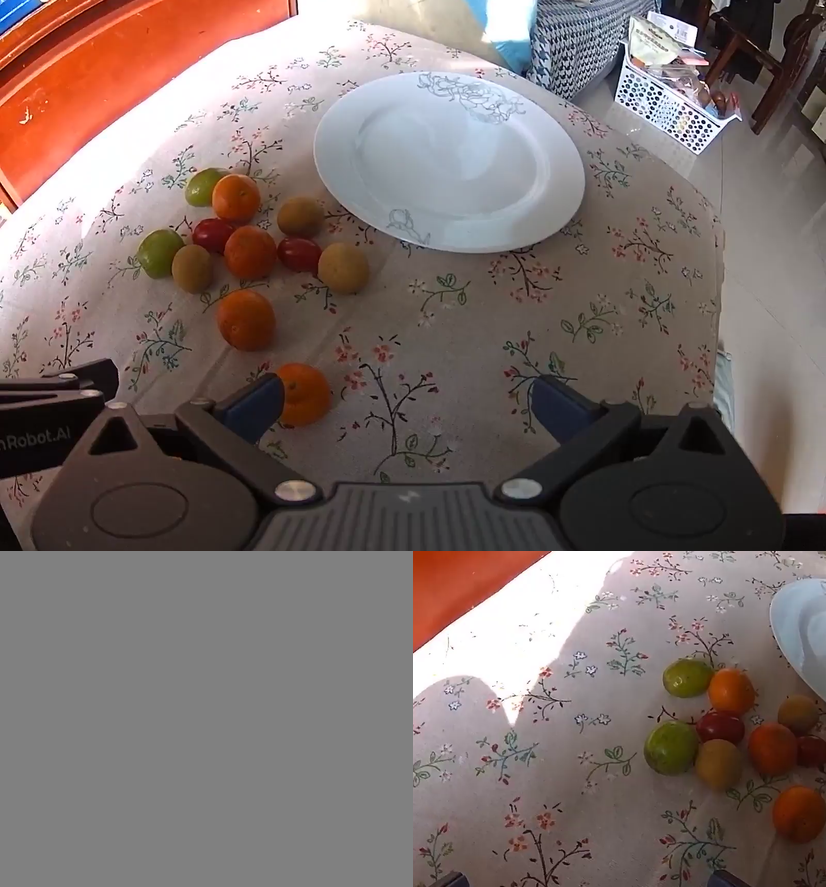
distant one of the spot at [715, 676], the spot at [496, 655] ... spot at [496, 655]
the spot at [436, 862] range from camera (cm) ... 18.8
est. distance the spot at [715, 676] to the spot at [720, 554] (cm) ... 21.4
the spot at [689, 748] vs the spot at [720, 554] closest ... spot at [689, 748]
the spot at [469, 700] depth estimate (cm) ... 26.7
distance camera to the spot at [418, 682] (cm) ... 28.4
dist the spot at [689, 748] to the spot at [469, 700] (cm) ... 16.1
